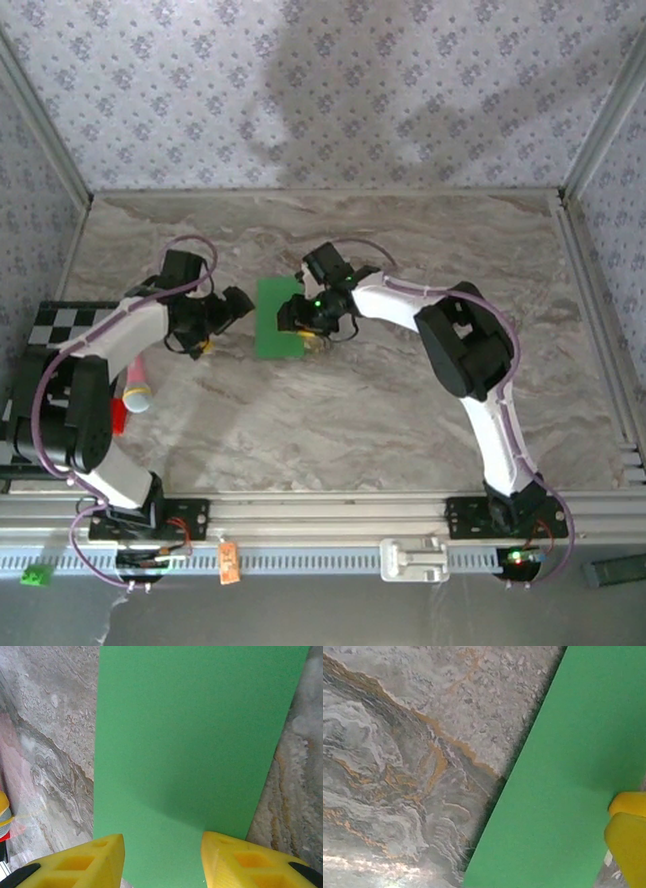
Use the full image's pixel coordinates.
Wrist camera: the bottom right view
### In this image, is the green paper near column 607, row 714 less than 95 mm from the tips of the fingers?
No.

